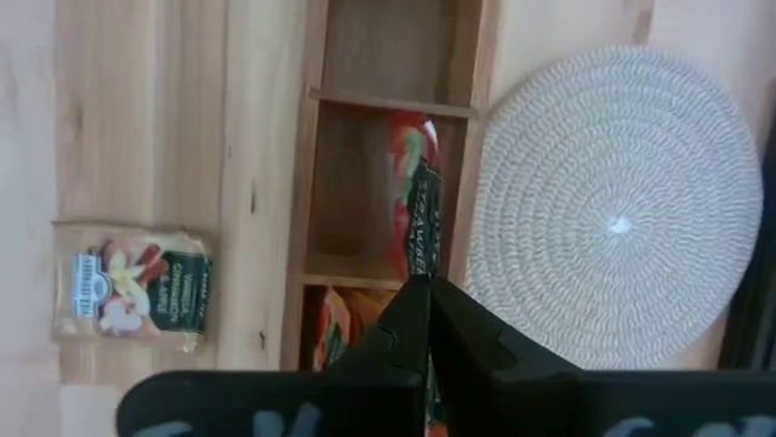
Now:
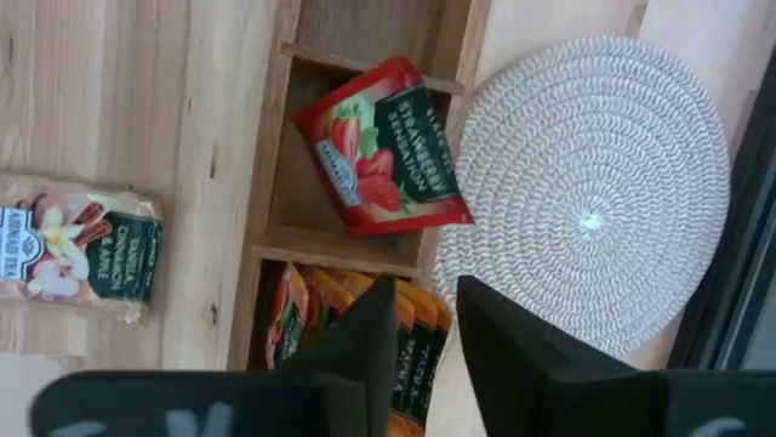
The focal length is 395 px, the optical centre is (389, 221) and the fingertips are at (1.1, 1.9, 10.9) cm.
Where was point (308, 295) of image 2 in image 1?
[349, 316]
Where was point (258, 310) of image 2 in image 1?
[304, 333]
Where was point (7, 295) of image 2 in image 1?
[83, 332]
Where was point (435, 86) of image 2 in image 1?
[452, 113]
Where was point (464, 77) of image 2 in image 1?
[478, 101]
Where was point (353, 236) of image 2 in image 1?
[386, 258]
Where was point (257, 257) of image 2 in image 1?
[300, 284]
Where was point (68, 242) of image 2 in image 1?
[132, 281]
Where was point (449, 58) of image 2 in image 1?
[463, 83]
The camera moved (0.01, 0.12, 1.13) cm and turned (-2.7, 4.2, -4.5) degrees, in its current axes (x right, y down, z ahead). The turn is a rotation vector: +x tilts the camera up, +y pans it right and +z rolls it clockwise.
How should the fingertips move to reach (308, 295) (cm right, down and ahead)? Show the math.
Same point in image 1: (349, 316)
Lens distortion: small
Corrected for the turn = (349, 316) rotated by (2.7, -4.2, 4.5) degrees = (313, 293)
Disparity in x = 313 − 308 = 5 px, too small to triangulate
Depth by eye ≈ 15.4 cm
Right of the camera = (x − centre x) × depth ÷ focal length = (308 − 389) × 15.4 ÷ 395 = -3.2 cm
Down from the camera = (y − centre y) × depth ÷ focal length = (295 − 221) × 15.4 ÷ 395 = 2.9 cm
From the fingertips = (right, down, depth) − fingertips = (-3.2, 2.9, 15.4) − (1.1, 1.9, 10.9) = (-4.3, 1.0, 4.5) cm
Between the fingers? no
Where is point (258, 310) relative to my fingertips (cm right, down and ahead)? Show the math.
Same point in image 1: (304, 333)
Lens distortion: small
Corrected for the turn = (304, 333) rotated by (2.7, -4.2, 4.5) degrees = (266, 307)
Disparity in x = 266 − 258 = 8 px, too small to triangulate
Depth by eye ≈ 16.4 cm
Right of the camera = (x − centre x) × depth ÷ focal length = (258 − 389) × 16.4 ÷ 395 = -5.4 cm
Down from the camera = (y − centre y) × depth ÷ focal length = (310 − 221) × 16.4 ÷ 395 = 3.7 cm
From the fingertips = (right, down, depth) − fingertips = (-5.4, 3.7, 16.4) − (1.1, 1.9, 10.9) = (-6.5, 1.8, 5.5) cm
Between the fingers? no
